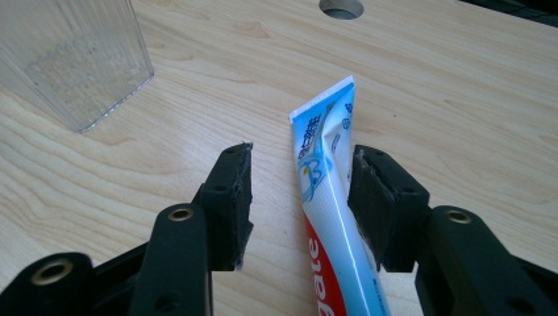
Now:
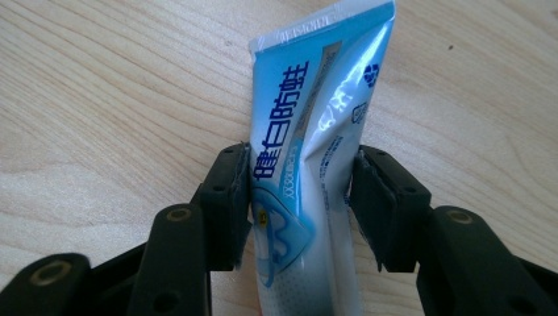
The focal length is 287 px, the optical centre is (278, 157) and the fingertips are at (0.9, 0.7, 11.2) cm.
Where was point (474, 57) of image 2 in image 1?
[408, 119]
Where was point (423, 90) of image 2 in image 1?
[383, 134]
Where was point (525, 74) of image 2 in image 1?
[439, 127]
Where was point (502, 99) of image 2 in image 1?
[429, 138]
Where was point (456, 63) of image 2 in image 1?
[399, 122]
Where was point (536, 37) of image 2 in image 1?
[439, 111]
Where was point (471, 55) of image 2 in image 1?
[406, 119]
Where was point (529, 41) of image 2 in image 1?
[436, 112]
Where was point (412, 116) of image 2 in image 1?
[381, 147]
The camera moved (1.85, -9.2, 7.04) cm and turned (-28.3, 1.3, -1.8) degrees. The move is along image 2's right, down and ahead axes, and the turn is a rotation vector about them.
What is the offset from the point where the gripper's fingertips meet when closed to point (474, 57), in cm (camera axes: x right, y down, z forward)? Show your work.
In image 1: (408, 119)
Lens distortion: small
With the camera's turn undone = (408, 119) rotated by (28.3, -1.3, 1.8) degrees = (431, -43)
Parallax in y = -43 − 57 = -100 px
Pixels from centre = -43 − 157 = -200 px
Depth = (focal length × move down − pixels from centre × move ahead) / parallax = (287 × (-9.2) − (-200) × 7.04) / (-100) = (-2640.4 − (-1408)) / (-100) = -1232.4 / (-100) = 12.3 cm
Right of the camera ≈ 8.5 cm
Down from the camera ≈ -4.4 cm
From the fingertips = (right, down, depth) − fingertips = (8.5, -4.4, 12.3) − (0.9, 0.7, 11.2) = (7.6, -5.1, 1.1) cm
Is that point where the fingertips would close? no
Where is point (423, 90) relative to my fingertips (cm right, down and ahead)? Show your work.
In image 1: (383, 134)
Lens distortion: small
With the camera's turn undone = (383, 134) rotated by (28.3, -1.3, 1.8) degrees = (397, -23)
Parallax in y = -23 − 90 = -113 px
Pixels from centre = -23 − 157 = -180 px
Depth = (focal length × move down − pixels from centre × move ahead) / parallax = (287 × (-9.2) − (-180) × 7.04) / (-113) = (-2640.4 − (-1267.2)) / (-113) = -1373.2 / (-113) = 12.2 cm
Right of the camera = (x − centre x) × depth / focal length = (423 − 278) × 12.2 / 287 = 6.2 cm
Down from the camera = (y − centre y) × depth / focal length = (90 − 157) × 12.2 / 287 = -2.8 cm
From the fingertips = (right, down, depth) − fingertips = (6.2, -2.8, 12.2) − (0.9, 0.7, 11.2) = (5.3, -3.5, 1.0) cm
Is that point where the fingertips would close? no
